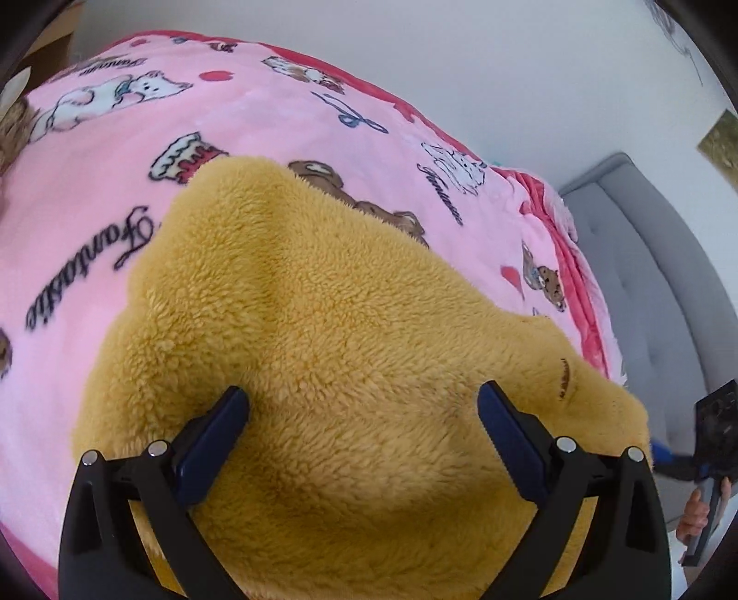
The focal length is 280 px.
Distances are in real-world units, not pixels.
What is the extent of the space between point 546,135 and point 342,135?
3.482 feet

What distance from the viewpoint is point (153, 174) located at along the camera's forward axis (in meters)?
0.217

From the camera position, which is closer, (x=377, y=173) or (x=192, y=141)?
(x=192, y=141)

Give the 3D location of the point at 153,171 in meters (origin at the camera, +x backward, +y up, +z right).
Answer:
(-0.219, 0.151, -0.230)

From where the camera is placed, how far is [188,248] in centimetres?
10.1

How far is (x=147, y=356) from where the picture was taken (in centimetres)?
8.0

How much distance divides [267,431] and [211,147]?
344mm

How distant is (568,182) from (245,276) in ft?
5.135

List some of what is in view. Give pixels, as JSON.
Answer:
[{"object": "mustard-yellow fleece garment", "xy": [332, 332]}, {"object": "grey upholstered headboard", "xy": [655, 276]}, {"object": "pink cartoon-print blanket", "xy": [139, 153]}]

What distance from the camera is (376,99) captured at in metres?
0.663

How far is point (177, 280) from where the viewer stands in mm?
95

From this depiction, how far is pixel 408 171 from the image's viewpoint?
496 millimetres

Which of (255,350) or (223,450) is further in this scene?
(255,350)

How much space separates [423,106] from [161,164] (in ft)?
3.253

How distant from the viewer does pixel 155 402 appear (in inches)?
3.10

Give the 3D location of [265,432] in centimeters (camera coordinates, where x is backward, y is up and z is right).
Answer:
(-10.1, -4.9, -3.9)

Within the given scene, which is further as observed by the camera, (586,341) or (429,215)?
(586,341)

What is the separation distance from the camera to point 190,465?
6.1cm
